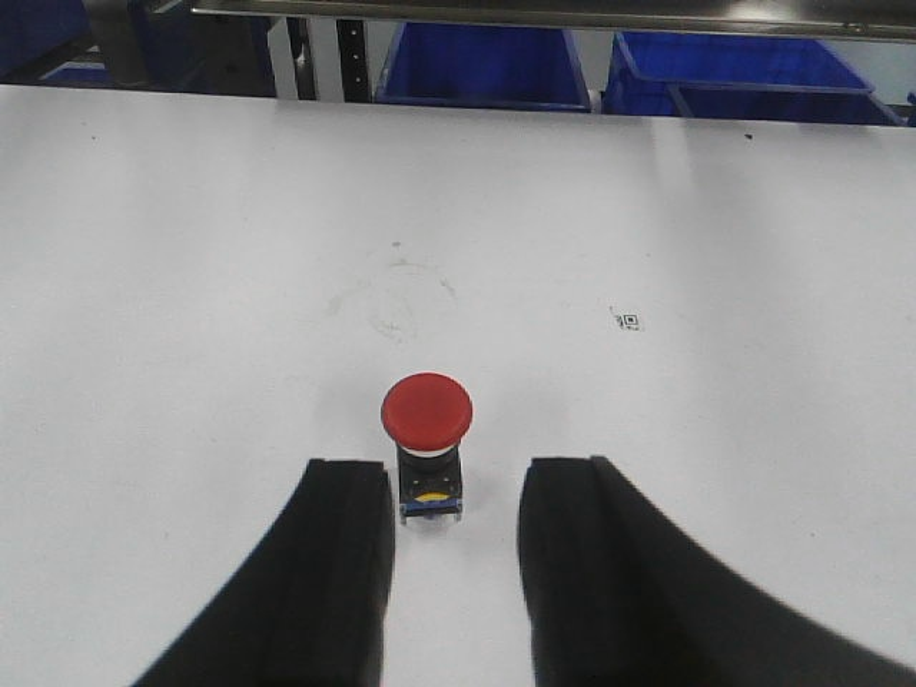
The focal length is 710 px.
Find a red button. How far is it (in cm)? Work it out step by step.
Position in the image: (427, 411)
Opposite edges: (382, 411), (471, 411)
Span in the image = 471 - 382 = 89 px
True span ~ 3.7 cm
Depth = focal length * true span / span in the image = 710 * 3.7 / 89 = 29.5 cm
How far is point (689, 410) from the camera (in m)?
0.391
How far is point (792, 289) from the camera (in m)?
0.452
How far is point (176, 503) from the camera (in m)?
0.346
